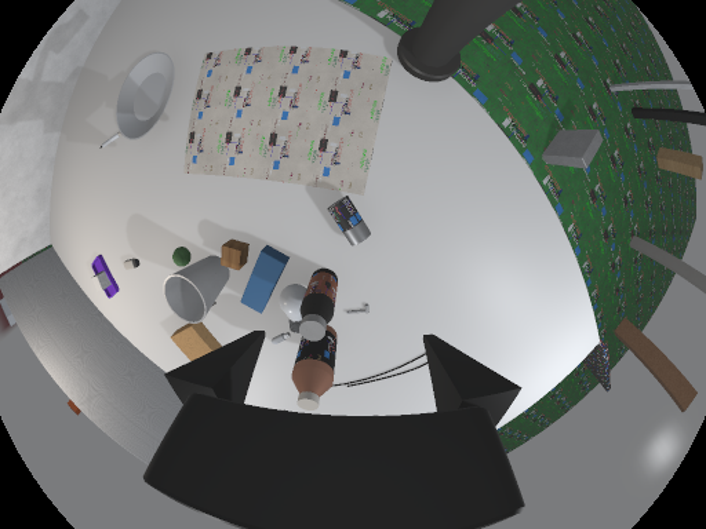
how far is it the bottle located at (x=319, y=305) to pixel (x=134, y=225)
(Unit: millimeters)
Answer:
424
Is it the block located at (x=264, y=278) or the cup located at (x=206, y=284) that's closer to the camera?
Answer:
cup
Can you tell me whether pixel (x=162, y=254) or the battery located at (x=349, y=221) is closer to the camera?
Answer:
battery located at (x=349, y=221)
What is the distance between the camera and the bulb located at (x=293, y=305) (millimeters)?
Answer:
336
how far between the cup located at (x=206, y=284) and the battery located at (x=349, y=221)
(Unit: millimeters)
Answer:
218
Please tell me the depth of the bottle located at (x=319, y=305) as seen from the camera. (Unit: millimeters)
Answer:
279
